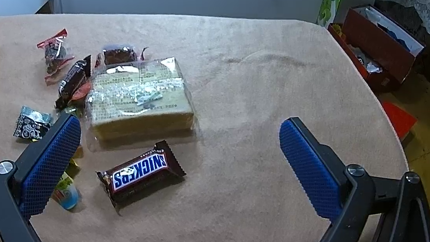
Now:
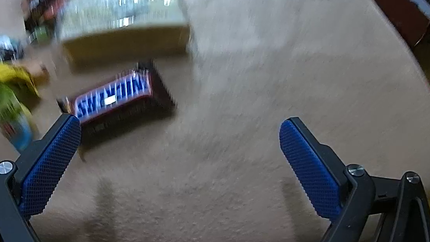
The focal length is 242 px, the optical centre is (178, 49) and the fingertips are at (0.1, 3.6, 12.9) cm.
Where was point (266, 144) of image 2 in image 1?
[251, 199]
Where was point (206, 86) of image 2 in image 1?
[207, 159]
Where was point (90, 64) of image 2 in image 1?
[117, 142]
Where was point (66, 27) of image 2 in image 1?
[96, 112]
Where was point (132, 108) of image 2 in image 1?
[154, 178]
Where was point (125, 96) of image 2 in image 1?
[149, 169]
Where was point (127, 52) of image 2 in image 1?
[145, 133]
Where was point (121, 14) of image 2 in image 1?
[140, 104]
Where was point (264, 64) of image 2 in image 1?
[252, 137]
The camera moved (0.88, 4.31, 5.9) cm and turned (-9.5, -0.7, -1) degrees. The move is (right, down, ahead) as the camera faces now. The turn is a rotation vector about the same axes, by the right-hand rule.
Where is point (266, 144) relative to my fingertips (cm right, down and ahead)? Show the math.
In image 1: (251, 199)
Lens distortion: too large to triangulate
Depth by eye ≈ 14.3 cm
Right of the camera ≈ 5.8 cm
Down from the camera ≈ 6.3 cm
From the fingertips = (right, down, depth) - fingertips = (5.8, 6.3, 14.3) - (0.1, 3.6, 12.9) = (5.7, 2.7, 1.4) cm
Between the fingers? no
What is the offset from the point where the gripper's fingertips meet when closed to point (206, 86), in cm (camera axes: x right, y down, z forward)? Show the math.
In image 1: (207, 159)
Lens distortion: too large to triangulate
Depth by eye ≈ 17.7 cm
Right of the camera = (x - centre x) * depth / focal length = (206 - 178) * 17.7 / 242 = 2.0 cm
Down from the camera = (y - centre y) * depth / focal length = (86 - 49) * 17.7 / 242 = 2.7 cm
From the fingertips = (right, down, depth) - fingertips = (2.0, 2.7, 17.7) - (0.1, 3.6, 12.9) = (1.9, -0.9, 4.8) cm
Between the fingers? no
